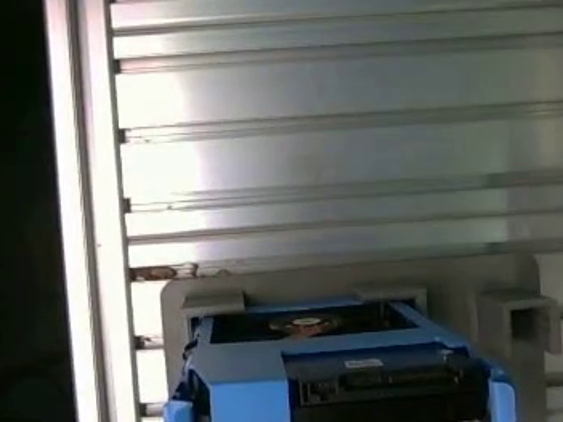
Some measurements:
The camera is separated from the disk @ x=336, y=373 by 221 millimeters.
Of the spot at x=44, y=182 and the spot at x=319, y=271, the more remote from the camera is the spot at x=44, y=182.
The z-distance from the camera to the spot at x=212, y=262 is 368 millimeters.
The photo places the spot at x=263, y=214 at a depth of 368 millimeters.
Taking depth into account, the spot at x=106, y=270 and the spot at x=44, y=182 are 895 millimeters apart.
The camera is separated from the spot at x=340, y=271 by 369 millimeters.
